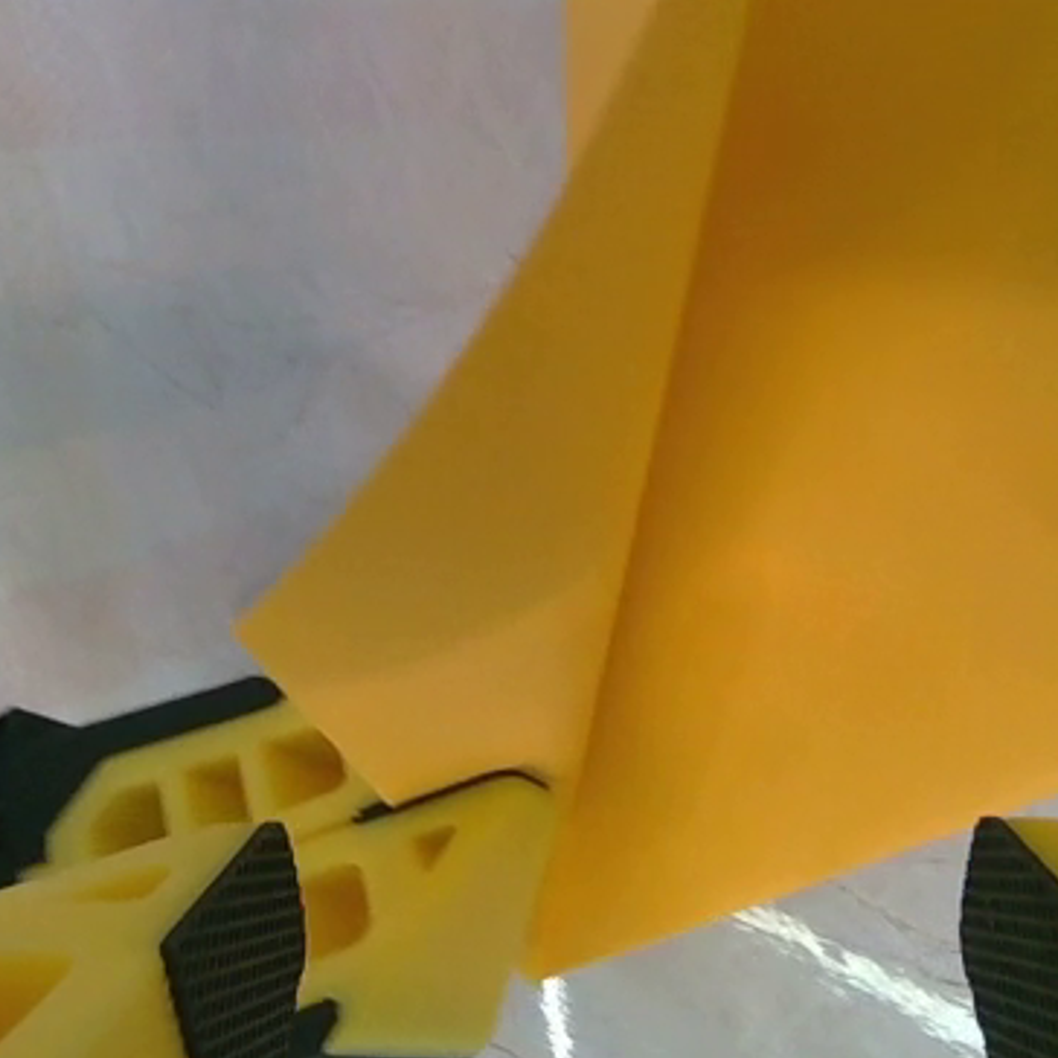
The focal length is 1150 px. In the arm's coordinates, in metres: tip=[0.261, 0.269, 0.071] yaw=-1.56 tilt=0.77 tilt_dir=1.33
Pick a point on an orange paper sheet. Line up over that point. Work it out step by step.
Orange paper sheet: at (809, 524)
Spot straight below the gripper: (969, 640)
Gap right in the picture ≈ -0.022 m
Gap up in the picture ≈ 0.009 m
Picture right, in the arm's axes = (cos(yaw), sin(yaw)) = (cos(-1.56), sin(-1.56)) = (0.011, -1.000)
Picture up, in the arm's axes = (-sin(yaw), cos(yaw)) = (1.000, 0.011)
Move = gap right * picture right + gap up * picture up = -0.022 * (0.011, -1.000) + 0.009 * (1.000, 0.011) = (0.009, 0.022) m
Goal = tip + move = (0.261, 0.269) + (0.009, 0.022) = (0.270, 0.291) m
Length of the move = sqrt(0.009^2 + 0.022^2) = 0.024 m
Lined up before moving (within 0.02 m)? 0.024 >= 0.02, so no
